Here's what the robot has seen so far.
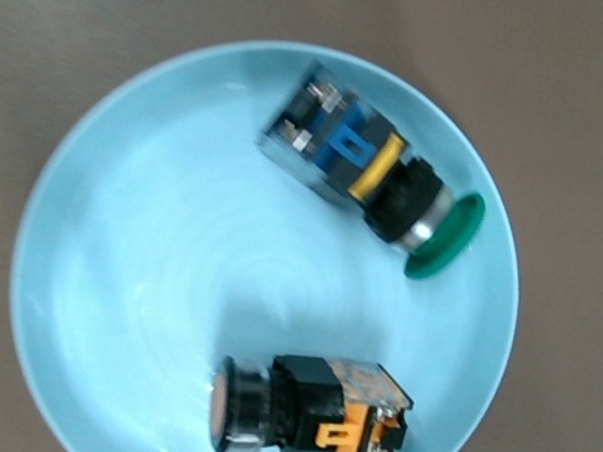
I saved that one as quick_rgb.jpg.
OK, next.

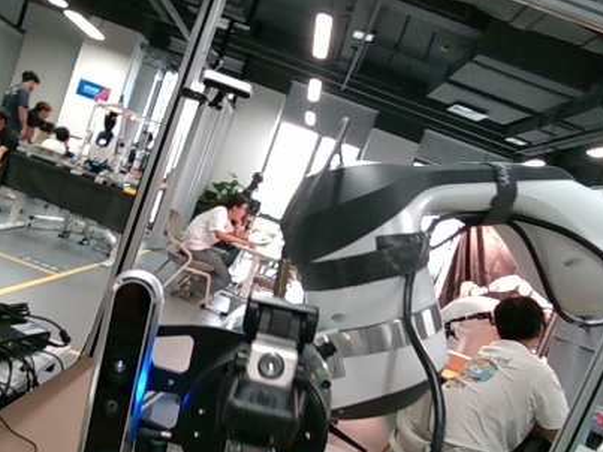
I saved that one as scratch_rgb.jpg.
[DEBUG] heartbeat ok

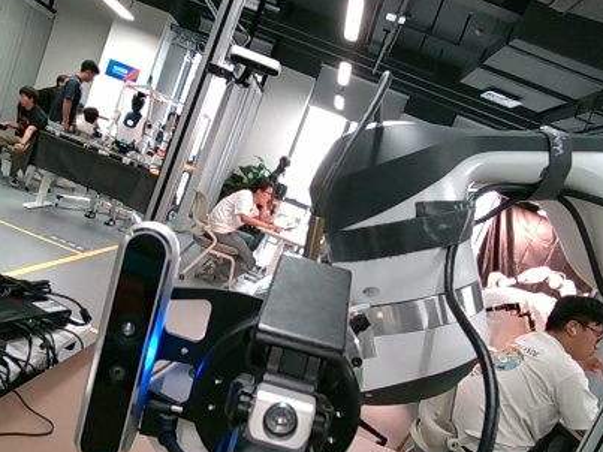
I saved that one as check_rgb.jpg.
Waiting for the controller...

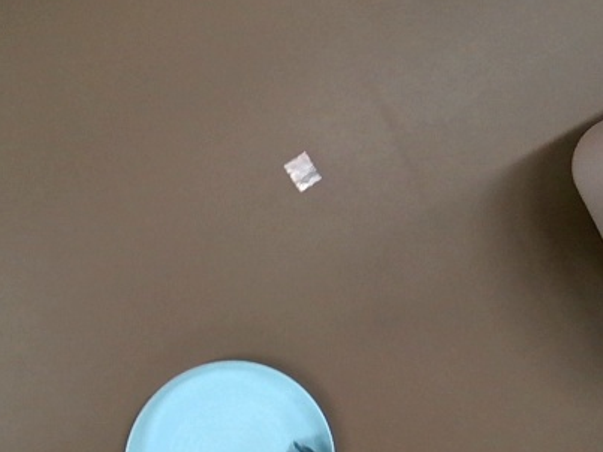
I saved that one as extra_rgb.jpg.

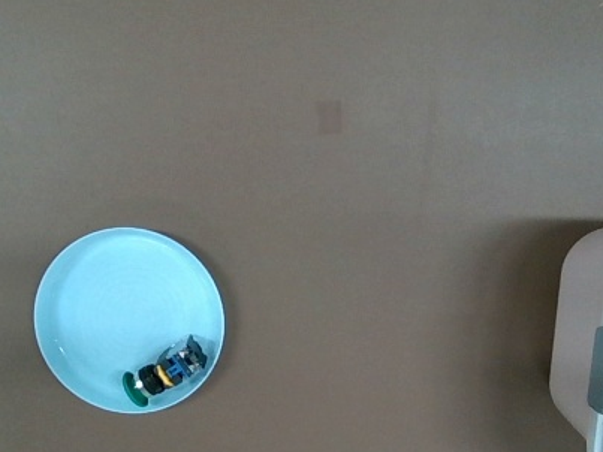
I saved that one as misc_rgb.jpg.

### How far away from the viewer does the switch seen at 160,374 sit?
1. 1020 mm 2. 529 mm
2

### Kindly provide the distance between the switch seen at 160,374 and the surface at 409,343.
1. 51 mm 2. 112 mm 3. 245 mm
3

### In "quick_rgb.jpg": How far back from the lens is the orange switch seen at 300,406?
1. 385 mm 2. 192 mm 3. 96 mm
2

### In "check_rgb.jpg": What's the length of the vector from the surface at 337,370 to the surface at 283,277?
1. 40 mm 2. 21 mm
1

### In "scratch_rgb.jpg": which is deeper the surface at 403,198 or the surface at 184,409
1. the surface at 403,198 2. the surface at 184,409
1

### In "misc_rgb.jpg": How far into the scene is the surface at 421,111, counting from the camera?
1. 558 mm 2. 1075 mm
1

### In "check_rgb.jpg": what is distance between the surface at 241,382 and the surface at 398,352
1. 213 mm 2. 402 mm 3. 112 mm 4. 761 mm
1

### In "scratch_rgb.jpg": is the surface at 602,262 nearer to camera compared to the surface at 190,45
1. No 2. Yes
2

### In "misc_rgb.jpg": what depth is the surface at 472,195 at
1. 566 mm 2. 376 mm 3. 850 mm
1

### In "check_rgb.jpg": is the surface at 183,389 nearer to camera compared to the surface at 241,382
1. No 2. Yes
1

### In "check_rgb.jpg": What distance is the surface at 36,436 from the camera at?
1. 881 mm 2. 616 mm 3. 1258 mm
1

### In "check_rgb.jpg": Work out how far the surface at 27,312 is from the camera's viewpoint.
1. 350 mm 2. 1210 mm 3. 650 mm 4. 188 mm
2

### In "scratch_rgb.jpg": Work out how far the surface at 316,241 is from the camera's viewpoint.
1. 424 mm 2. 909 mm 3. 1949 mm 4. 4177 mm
1

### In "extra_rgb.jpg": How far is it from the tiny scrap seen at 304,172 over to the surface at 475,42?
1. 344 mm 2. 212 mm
2

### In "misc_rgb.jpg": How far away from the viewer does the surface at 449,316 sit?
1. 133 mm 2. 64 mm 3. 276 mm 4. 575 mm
4

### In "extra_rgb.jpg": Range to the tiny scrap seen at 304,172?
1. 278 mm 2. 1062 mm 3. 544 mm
3

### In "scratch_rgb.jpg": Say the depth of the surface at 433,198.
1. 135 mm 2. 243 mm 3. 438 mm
3

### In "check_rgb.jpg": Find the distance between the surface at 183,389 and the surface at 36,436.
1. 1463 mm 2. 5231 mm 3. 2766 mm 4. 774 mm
4

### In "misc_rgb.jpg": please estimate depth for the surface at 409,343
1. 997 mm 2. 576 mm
2

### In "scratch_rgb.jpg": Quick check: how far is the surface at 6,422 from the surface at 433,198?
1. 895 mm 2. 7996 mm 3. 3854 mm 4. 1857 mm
1

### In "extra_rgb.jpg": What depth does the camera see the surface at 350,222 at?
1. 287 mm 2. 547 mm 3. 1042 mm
2

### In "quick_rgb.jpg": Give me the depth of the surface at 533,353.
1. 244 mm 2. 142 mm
1

